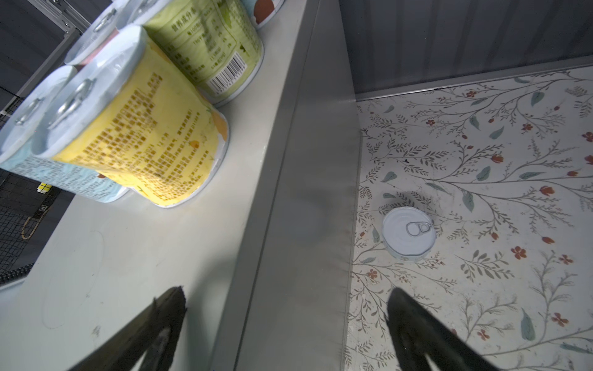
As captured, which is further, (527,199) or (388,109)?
(388,109)

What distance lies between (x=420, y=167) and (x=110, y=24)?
0.484m

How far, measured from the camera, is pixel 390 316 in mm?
93

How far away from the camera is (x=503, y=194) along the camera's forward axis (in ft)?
1.128

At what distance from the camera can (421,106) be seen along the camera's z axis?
1.533 feet

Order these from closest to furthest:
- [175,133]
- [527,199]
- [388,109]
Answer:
[175,133]
[527,199]
[388,109]

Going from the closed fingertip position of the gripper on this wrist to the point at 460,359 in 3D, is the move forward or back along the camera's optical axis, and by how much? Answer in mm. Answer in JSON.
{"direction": "back", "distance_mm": 36}

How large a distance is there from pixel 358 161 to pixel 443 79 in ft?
0.960

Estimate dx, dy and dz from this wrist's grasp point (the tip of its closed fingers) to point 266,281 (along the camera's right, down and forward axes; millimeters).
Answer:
(-10, 3, 24)

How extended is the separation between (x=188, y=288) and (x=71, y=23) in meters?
0.824

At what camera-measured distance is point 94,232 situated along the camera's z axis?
6.33 inches

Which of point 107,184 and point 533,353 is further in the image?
point 533,353

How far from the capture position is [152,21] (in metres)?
0.111

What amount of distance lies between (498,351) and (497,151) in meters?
0.294

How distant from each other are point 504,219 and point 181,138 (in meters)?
0.468

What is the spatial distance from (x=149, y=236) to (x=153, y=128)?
0.231 ft

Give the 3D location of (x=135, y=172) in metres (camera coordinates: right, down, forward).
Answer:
(-0.074, -0.004, 0.103)

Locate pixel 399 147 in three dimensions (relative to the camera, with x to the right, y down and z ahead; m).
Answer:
(0.247, -0.068, 0.451)

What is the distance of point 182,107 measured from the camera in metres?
0.107

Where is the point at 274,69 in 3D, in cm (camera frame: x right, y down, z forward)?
(-0.8, -7.4, 14.7)

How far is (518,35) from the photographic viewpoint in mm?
389

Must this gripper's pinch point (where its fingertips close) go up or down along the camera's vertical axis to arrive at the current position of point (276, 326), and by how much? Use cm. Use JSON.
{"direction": "down", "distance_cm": 3.4}

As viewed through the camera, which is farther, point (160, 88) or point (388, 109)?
point (388, 109)

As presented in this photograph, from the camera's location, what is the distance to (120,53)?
3.95 inches

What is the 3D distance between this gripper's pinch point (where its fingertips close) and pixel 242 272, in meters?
0.023

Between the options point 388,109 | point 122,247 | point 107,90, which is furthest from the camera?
point 388,109

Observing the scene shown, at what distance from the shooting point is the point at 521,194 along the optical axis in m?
0.335
